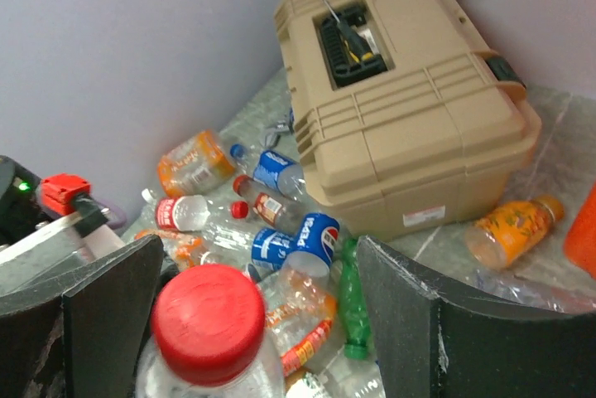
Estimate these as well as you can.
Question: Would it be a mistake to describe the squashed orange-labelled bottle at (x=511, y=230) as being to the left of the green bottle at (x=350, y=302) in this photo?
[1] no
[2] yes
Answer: [2]

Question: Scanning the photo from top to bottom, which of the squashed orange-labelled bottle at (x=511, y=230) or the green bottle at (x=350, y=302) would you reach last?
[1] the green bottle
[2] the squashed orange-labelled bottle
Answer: [1]

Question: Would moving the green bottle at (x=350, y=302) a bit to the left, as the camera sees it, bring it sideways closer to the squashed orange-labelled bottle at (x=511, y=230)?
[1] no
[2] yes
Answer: [1]

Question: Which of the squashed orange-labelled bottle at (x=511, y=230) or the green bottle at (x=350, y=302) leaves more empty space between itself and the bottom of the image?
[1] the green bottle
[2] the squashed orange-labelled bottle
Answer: [2]

